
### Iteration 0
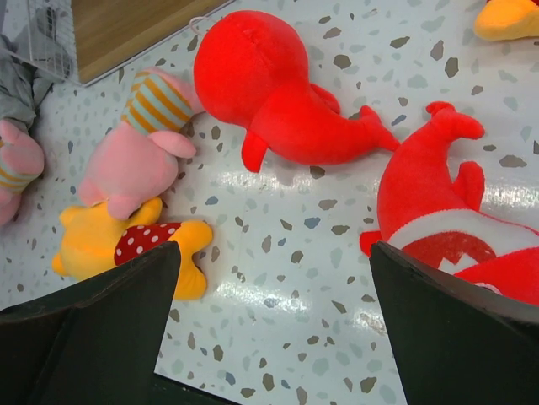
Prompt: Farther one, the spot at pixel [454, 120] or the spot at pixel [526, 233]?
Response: spot at pixel [454, 120]

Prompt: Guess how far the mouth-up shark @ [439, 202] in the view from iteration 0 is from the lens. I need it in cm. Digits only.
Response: 26.2

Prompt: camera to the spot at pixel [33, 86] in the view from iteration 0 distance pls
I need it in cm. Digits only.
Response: 56.4


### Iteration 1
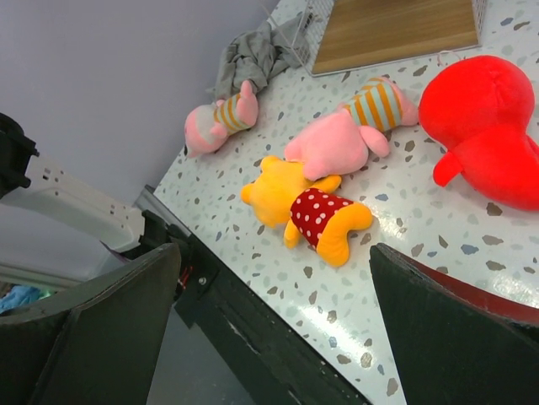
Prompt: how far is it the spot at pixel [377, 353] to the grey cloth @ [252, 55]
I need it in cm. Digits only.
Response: 62.5

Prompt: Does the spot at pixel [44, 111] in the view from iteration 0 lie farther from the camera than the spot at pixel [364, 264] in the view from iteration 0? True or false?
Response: True


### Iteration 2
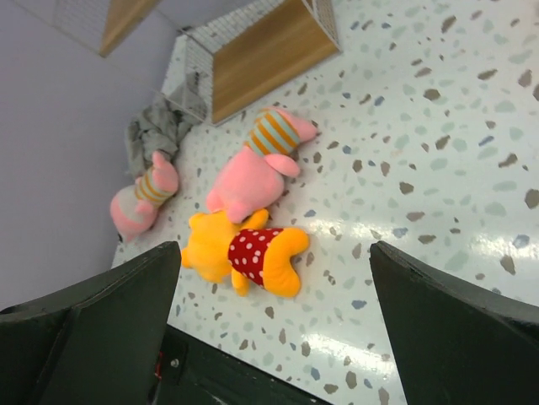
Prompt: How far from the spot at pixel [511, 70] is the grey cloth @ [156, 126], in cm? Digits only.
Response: 64.7

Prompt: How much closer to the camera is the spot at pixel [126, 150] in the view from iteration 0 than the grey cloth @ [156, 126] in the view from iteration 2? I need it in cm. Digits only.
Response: 35.4

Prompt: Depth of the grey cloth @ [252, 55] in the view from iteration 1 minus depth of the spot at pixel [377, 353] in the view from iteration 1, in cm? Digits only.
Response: 30.8

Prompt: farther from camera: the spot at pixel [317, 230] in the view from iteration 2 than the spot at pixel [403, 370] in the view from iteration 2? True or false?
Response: True

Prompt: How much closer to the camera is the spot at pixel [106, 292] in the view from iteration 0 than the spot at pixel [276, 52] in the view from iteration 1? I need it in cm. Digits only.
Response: 64.6

